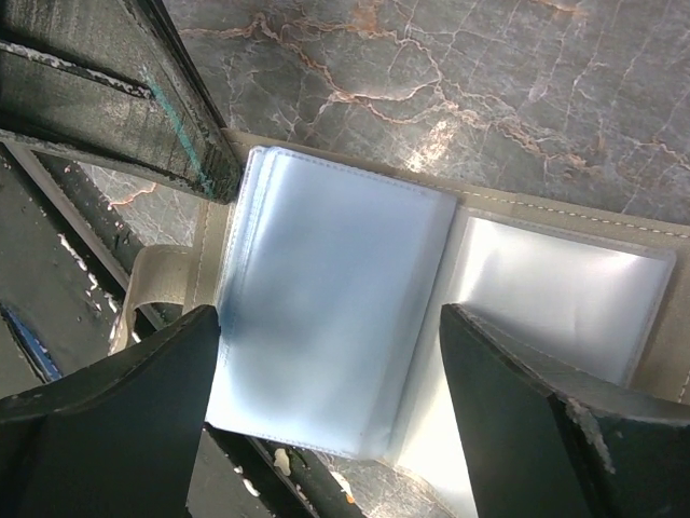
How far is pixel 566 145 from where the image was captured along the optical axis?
0.466 feet

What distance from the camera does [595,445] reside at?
63 mm

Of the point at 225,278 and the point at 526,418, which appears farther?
the point at 225,278

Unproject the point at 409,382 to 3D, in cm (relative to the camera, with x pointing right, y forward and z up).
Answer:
(2.1, 15.7, -4.1)

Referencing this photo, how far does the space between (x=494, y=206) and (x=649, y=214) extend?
0.042m

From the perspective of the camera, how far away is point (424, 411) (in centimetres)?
15.6

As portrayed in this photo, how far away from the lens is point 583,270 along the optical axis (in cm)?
12.9

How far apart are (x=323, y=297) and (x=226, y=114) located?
96mm

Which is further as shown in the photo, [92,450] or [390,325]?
[390,325]

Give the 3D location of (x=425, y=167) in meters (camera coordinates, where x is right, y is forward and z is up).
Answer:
(0.027, 0.160, 0.031)

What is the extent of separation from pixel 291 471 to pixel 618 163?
171mm

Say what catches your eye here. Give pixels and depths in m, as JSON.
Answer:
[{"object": "card holder", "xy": [353, 270], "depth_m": 0.145}]

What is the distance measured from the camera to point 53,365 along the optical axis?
0.801 ft

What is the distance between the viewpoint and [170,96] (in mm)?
128

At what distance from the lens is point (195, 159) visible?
5.33 inches

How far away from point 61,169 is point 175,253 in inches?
5.47

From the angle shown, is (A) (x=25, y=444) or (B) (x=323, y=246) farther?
(B) (x=323, y=246)

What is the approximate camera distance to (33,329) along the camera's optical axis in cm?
24.8
